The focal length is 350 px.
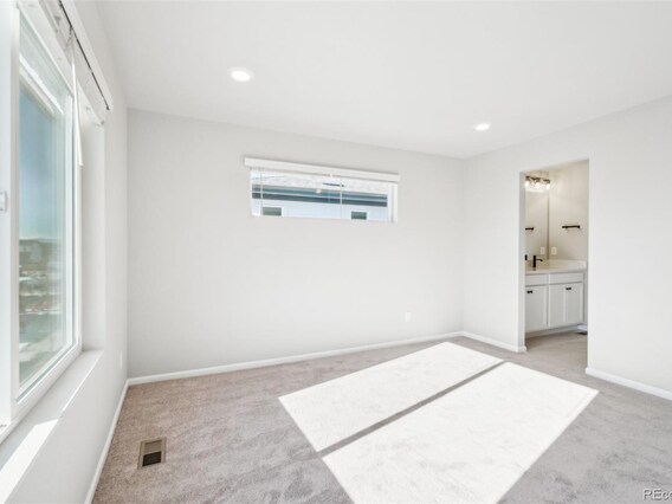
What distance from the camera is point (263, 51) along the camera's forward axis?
7.35 feet

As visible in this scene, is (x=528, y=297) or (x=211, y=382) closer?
(x=211, y=382)

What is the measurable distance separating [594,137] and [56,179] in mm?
4234

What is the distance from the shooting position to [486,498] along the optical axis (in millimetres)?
1695

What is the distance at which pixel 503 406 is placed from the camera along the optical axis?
8.71ft

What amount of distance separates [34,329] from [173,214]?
1942 mm

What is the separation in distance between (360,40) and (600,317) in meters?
3.27

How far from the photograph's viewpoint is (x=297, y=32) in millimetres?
2054

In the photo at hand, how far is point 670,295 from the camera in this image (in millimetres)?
2794

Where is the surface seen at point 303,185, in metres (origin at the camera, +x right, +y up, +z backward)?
(-0.36, 0.74, -3.85)

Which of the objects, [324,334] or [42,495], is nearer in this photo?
[42,495]

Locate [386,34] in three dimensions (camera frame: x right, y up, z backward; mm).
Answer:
(300, 1295, -2063)

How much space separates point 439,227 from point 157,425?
12.4ft

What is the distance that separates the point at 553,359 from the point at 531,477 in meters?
2.37

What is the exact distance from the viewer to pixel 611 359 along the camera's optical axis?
319 centimetres

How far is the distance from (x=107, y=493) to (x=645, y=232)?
423cm

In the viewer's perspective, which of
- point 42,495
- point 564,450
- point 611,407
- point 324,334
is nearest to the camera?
point 42,495

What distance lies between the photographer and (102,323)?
2.05m

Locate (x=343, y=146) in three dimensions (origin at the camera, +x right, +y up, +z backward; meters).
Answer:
(0.09, 1.23, -4.02)

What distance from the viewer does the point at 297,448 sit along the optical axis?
6.94ft

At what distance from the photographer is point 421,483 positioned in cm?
180

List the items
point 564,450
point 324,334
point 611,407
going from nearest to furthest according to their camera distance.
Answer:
point 564,450, point 611,407, point 324,334

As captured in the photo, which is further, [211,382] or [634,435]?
[211,382]
